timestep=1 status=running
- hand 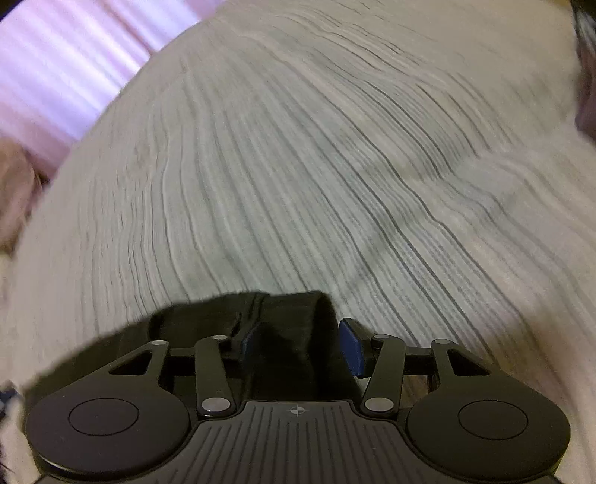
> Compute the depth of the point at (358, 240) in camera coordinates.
15.5 cm
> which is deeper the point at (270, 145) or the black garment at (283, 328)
The point at (270, 145)
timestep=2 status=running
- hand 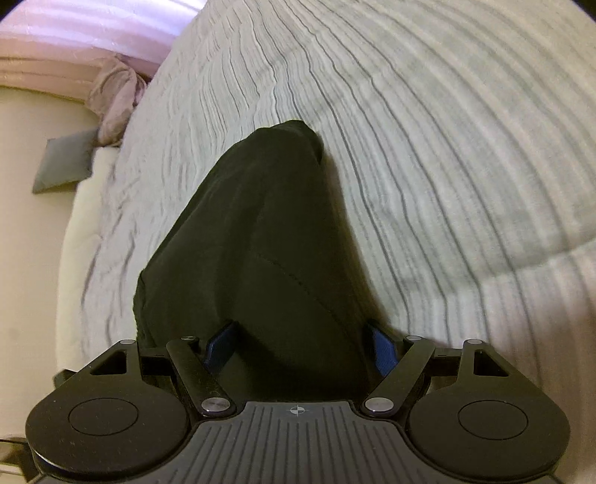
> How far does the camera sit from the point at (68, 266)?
98.9 cm
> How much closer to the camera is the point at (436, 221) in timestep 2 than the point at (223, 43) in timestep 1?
25.4 cm
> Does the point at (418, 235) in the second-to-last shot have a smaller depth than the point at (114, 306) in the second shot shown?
Yep
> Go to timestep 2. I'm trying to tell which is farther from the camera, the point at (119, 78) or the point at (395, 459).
The point at (119, 78)
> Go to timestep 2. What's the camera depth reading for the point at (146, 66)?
125.7 cm
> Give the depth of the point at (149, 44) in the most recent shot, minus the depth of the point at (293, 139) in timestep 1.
93.7 cm
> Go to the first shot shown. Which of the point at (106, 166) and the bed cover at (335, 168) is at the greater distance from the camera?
The point at (106, 166)
